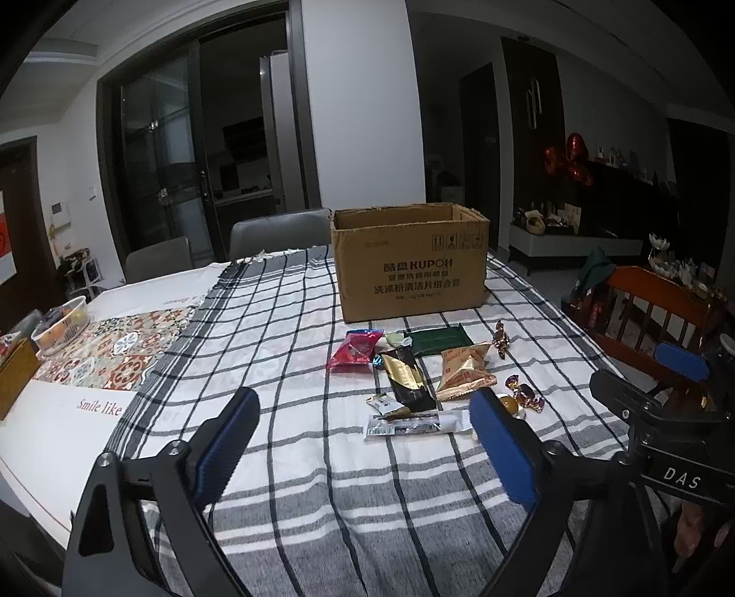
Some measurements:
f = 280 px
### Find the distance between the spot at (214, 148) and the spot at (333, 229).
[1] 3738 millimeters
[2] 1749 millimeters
[1] 3738 millimeters

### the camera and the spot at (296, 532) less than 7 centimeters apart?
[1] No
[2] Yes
[1] No

